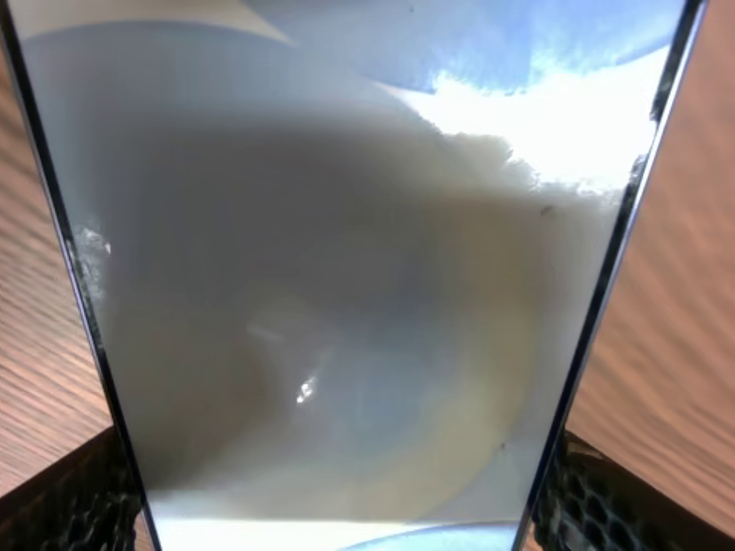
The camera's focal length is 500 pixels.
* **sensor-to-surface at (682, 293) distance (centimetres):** 13.3
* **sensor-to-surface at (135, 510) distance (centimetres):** 8.8
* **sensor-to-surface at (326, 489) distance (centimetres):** 9.0
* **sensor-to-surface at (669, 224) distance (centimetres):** 12.2
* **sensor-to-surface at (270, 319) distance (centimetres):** 7.6
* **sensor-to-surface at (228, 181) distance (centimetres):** 6.7
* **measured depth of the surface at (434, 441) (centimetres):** 8.7
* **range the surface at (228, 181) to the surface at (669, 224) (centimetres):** 10.7
